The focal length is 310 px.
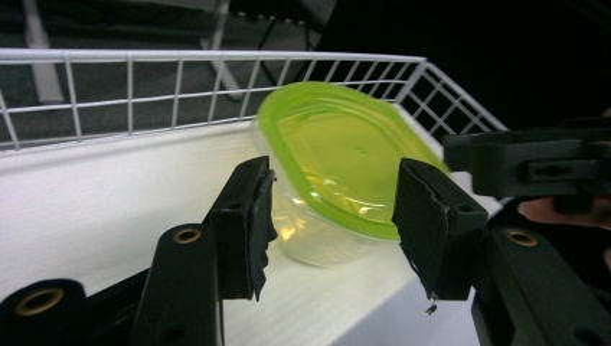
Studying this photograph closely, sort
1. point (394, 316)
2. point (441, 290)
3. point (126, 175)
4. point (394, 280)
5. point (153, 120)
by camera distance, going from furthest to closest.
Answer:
point (153, 120) > point (394, 316) > point (394, 280) > point (126, 175) > point (441, 290)

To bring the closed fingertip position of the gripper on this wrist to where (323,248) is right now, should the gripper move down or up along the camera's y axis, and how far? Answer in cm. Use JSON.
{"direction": "down", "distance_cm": 3.7}

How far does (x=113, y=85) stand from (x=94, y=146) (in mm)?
1211

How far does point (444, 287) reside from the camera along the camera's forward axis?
7.8 cm

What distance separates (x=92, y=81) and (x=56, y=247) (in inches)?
50.34

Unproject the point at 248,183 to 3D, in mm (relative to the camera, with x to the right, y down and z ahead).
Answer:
(-15, 3, 85)

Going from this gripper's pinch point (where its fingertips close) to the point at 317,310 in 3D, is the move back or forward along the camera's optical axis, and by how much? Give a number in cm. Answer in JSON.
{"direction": "forward", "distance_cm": 4.7}

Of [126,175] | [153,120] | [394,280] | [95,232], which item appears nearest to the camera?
[95,232]

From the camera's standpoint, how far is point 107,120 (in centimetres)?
109.4

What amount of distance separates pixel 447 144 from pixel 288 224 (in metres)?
0.11

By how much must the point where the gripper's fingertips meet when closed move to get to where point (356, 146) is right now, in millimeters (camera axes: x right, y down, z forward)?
(21, -24, 74)

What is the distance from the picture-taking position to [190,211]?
0.560ft

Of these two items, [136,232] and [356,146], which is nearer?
[136,232]

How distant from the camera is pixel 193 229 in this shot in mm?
70

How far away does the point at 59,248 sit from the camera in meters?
0.14

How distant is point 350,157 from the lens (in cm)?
18.1

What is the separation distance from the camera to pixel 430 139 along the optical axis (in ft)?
1.09

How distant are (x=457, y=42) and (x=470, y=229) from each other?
1.03 meters

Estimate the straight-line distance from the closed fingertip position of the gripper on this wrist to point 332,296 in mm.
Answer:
81

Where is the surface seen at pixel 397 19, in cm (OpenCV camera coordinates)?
(31.7, -53.5, 108.3)

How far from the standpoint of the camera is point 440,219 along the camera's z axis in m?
0.08

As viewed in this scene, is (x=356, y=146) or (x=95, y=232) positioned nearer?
(x=95, y=232)

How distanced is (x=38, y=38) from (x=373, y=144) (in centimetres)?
138.4

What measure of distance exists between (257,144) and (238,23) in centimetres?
176.6

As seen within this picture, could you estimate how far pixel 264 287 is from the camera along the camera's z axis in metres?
0.16

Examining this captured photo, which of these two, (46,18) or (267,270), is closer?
(267,270)

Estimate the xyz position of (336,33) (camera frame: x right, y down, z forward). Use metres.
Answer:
(0.133, -0.606, 1.355)
